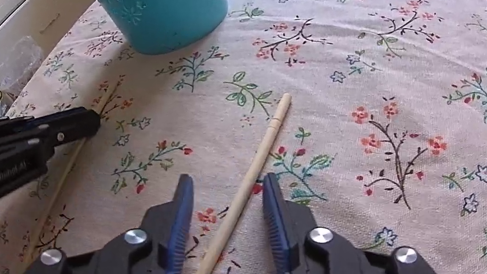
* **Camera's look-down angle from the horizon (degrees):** 52 deg
